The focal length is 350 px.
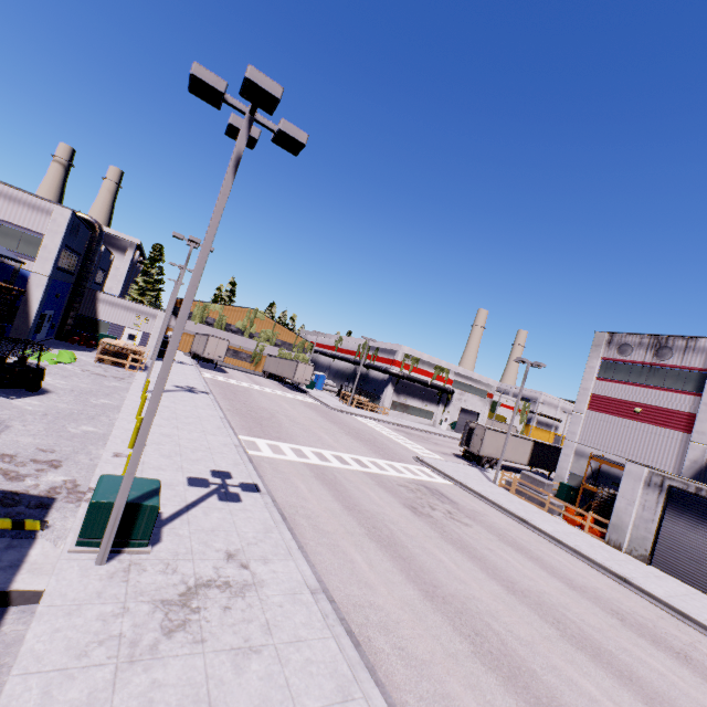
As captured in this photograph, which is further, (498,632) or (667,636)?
(667,636)

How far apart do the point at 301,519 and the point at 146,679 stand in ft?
23.6

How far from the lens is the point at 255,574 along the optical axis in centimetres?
820

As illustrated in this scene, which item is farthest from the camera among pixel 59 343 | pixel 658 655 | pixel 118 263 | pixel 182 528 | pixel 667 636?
pixel 118 263

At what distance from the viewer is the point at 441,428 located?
59938mm

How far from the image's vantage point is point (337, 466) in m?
19.8

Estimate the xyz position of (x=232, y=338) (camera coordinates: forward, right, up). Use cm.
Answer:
(5884, -2014, 248)

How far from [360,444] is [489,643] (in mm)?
19095

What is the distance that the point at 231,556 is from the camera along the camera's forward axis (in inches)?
339

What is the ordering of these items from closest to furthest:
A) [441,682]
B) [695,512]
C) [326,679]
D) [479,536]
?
1. [326,679]
2. [441,682]
3. [479,536]
4. [695,512]

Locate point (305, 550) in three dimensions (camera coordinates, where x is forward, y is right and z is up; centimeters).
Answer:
(1023, -139, -570)

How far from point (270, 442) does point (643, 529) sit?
21.0 metres

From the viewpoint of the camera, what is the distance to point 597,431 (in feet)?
96.9

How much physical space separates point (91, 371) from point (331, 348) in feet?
174

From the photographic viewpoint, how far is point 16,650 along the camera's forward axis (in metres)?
5.51

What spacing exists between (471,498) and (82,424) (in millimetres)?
20670

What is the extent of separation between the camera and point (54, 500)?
8.84 metres

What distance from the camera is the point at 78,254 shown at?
31.2 meters

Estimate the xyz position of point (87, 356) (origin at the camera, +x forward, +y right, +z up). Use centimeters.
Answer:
(2814, -2115, -22)

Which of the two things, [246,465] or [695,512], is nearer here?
[246,465]

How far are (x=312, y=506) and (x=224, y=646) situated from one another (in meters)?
7.51

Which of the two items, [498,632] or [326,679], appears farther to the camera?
[498,632]

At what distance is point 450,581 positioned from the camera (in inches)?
440
